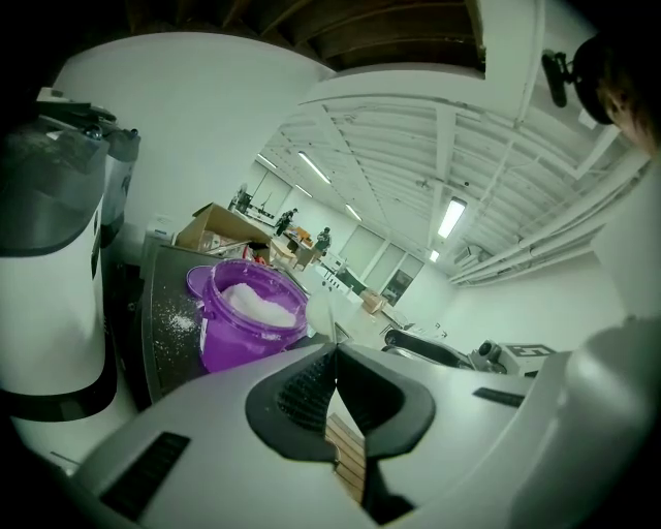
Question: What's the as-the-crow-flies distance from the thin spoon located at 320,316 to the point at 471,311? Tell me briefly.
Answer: Estimated: 3.73 metres.

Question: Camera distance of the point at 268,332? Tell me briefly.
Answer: 0.17 metres, roughly.

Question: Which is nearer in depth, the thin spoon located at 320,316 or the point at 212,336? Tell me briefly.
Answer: The thin spoon located at 320,316 sits closer.

